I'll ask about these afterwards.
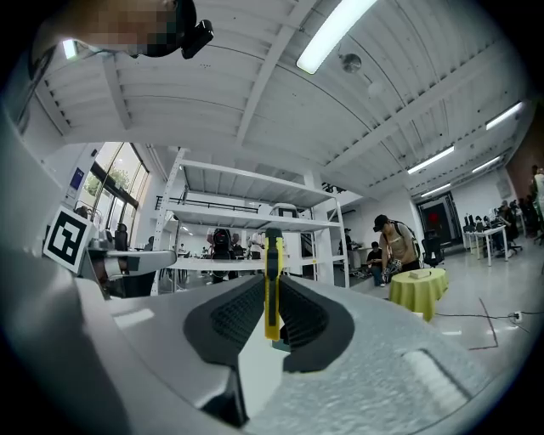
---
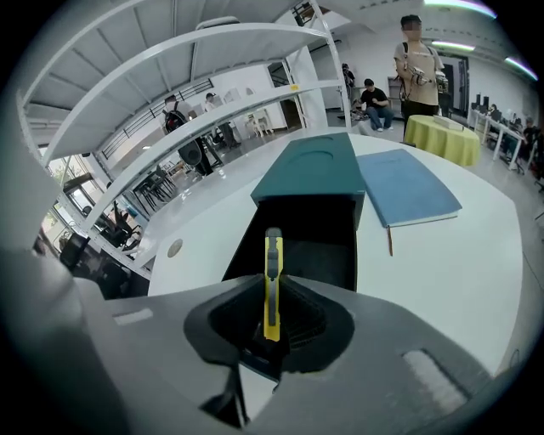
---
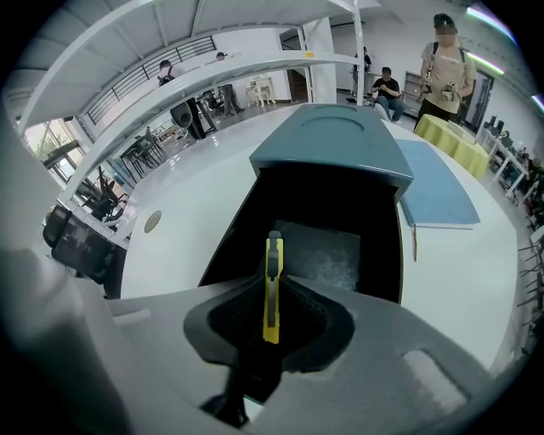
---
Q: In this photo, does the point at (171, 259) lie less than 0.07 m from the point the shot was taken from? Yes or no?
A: No
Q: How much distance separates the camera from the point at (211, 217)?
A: Approximately 0.19 m
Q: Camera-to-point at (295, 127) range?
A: Approximately 0.15 m
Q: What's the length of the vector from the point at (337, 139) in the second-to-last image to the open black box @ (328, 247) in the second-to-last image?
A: Approximately 0.23 m
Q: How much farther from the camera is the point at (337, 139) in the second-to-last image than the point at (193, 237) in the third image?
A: 0.06 m
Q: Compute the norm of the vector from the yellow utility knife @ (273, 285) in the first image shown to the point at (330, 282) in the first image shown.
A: Approximately 2.15 m
